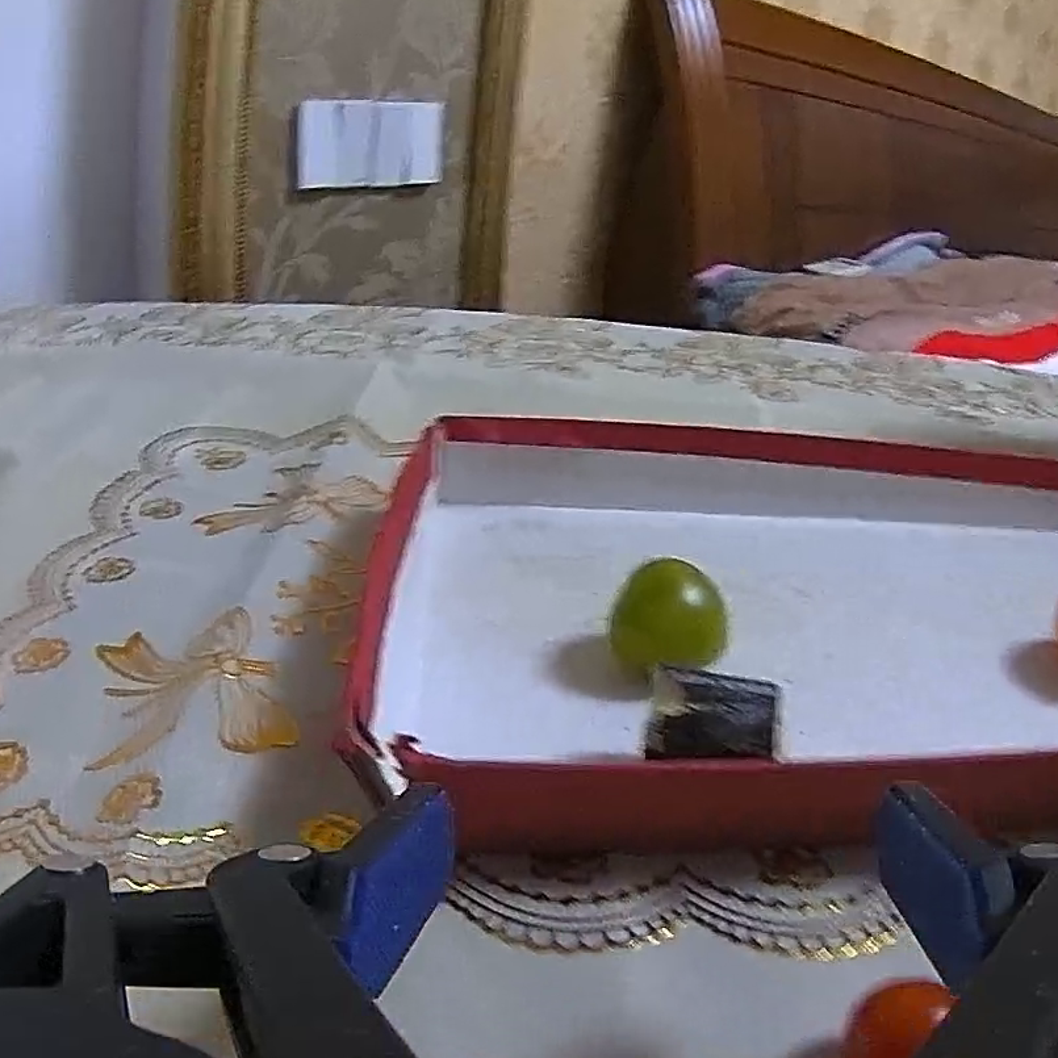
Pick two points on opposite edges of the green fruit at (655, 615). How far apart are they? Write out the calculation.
Actual size ≈ 3.3 cm
Edges: (608, 620), (725, 609)
Size in pixels = √((725 − 608)² + (620 − 609)²) = 118 px
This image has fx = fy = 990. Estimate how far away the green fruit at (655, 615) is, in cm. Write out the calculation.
Distance = focal length × actual size ÷ size in pixels = 990 × 3.3 ÷ 118 = 27.7 cm
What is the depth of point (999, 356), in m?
1.238
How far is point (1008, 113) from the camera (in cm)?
203.1
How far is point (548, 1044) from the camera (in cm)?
17.3
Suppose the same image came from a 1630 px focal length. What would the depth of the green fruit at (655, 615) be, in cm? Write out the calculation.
Distance = focal length × actual size ÷ size in pixels = 1630 × 3.3 ÷ 118 = 45.6 cm
